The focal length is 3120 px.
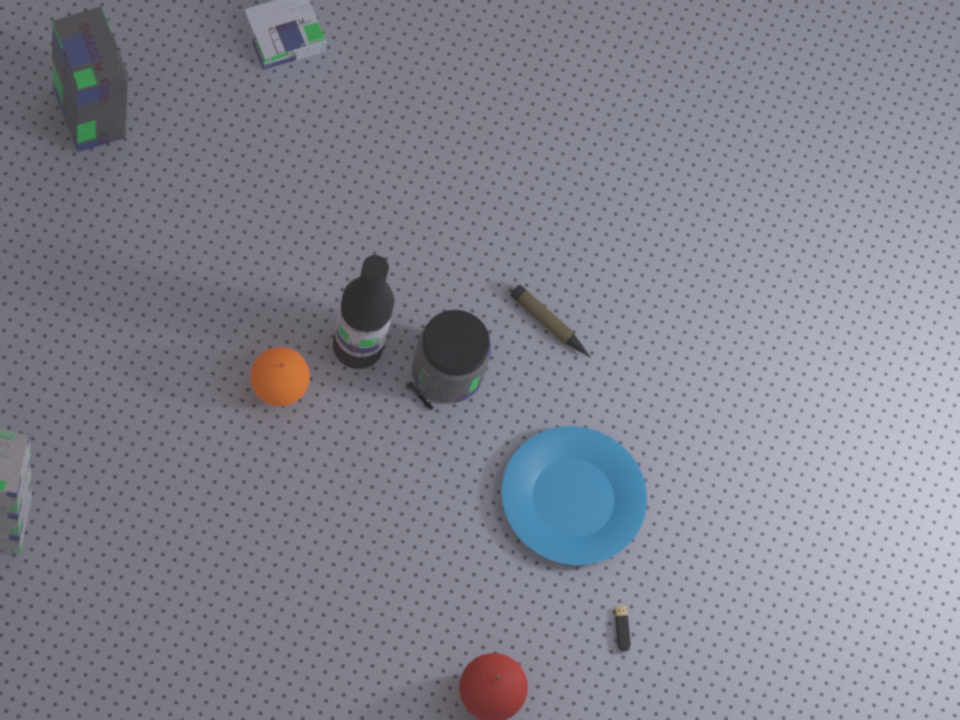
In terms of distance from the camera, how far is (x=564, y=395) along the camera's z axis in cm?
368.1

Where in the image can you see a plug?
(622, 628)

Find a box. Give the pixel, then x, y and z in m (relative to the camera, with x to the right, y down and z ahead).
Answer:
[283,31], at (-0.238, -0.398, 3.783)

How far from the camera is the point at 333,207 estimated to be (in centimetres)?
373.6

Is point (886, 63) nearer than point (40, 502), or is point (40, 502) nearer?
point (40, 502)

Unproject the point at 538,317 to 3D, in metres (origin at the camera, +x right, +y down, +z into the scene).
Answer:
(0.069, -0.050, 3.699)

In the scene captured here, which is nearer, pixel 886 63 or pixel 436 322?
pixel 436 322

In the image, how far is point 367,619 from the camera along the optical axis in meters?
3.548

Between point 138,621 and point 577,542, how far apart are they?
0.513 meters

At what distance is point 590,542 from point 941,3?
2.858 ft

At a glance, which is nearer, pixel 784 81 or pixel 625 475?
pixel 625 475

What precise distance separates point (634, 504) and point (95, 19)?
839 mm

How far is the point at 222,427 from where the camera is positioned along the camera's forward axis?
3.614 metres

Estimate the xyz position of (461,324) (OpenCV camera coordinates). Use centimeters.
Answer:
(-2.1, -4.1, 359.2)

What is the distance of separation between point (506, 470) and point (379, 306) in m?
0.259

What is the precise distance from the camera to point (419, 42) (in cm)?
383.3

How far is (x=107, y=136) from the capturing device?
3.713 m

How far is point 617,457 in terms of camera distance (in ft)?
11.962

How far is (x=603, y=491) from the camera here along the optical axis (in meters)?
3.637
